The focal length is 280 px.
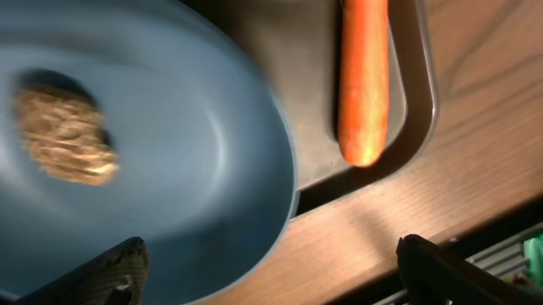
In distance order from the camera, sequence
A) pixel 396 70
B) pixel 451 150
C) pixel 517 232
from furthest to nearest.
pixel 517 232 → pixel 451 150 → pixel 396 70

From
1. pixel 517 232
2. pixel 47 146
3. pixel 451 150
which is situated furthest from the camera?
pixel 517 232

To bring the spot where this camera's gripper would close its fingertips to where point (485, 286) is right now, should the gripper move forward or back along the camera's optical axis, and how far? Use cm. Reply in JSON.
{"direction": "back", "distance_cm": 3.5}

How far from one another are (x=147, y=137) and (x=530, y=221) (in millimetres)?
338

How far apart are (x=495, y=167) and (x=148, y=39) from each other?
272 millimetres

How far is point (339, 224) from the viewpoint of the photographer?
0.236 m

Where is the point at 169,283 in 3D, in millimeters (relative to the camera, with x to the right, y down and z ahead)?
(-72, 91, 191)

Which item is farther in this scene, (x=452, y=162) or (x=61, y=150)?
(x=452, y=162)

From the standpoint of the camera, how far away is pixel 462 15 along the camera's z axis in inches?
6.53

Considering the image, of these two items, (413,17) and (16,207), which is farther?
(16,207)

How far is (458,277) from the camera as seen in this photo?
0.217 ft

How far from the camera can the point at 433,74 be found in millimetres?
176

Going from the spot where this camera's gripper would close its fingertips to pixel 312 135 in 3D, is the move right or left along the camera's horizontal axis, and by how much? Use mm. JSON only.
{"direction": "right", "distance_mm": 28}

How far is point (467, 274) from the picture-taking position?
0.215 feet

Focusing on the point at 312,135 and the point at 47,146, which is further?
the point at 312,135

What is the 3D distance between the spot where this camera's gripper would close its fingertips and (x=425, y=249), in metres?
0.048

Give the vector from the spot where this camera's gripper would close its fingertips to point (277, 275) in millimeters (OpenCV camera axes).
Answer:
(5, 82, 162)

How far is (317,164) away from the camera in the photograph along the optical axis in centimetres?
20.2

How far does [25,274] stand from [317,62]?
227 mm

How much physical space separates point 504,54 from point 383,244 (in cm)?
17.5

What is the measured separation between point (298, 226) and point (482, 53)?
7.09 inches

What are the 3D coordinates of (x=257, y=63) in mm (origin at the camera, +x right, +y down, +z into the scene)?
(-9, -53, 163)

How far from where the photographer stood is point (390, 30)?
0.535 feet

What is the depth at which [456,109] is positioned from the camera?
196 mm

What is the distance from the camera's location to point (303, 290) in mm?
273

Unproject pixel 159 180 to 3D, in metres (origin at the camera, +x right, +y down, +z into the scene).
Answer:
(-0.080, 0.020, 0.193)

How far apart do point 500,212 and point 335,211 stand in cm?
16.0
